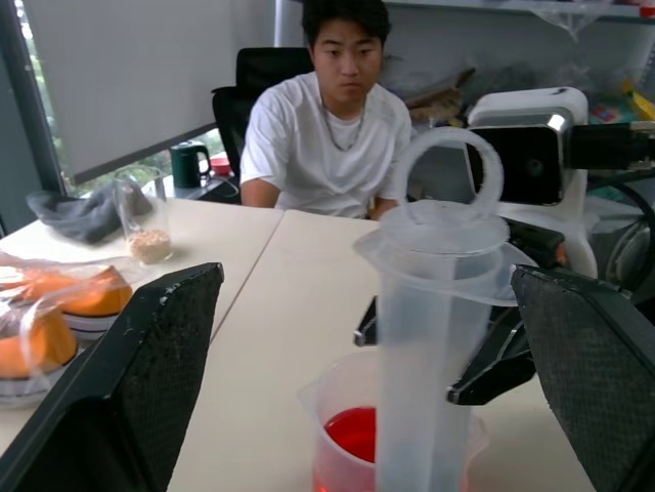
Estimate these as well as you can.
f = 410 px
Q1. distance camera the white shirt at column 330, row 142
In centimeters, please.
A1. 97.6

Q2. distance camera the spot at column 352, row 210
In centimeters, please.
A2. 104.5

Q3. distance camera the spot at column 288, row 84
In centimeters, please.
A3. 97.2

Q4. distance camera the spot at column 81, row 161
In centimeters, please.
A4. 101.0

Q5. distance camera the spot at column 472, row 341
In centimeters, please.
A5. 13.1

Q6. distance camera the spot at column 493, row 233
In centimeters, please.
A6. 12.7

